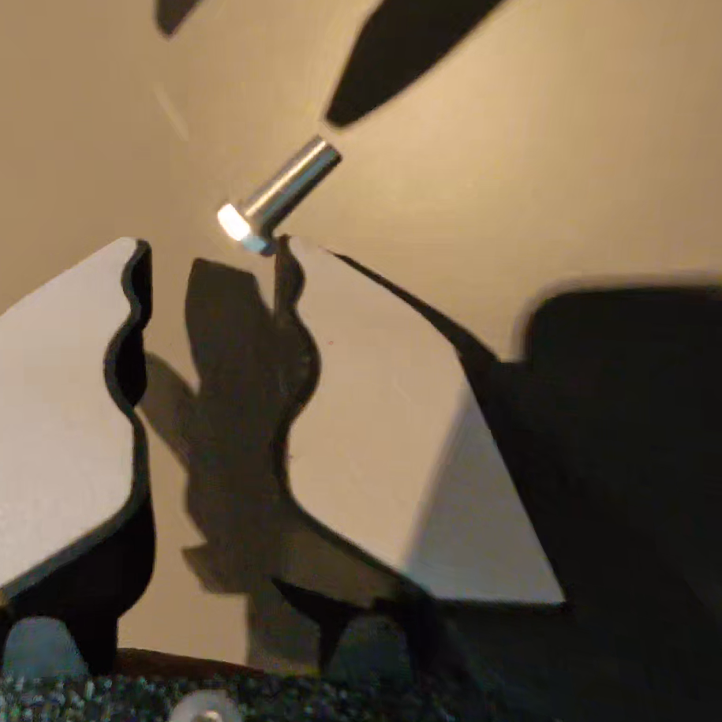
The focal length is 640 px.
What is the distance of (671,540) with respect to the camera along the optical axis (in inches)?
5.98

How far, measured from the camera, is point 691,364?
0.14 meters

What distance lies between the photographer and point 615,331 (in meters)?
0.14

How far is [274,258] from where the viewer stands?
0.15m

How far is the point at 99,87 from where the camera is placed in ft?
0.51

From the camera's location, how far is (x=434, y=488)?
0.268 ft
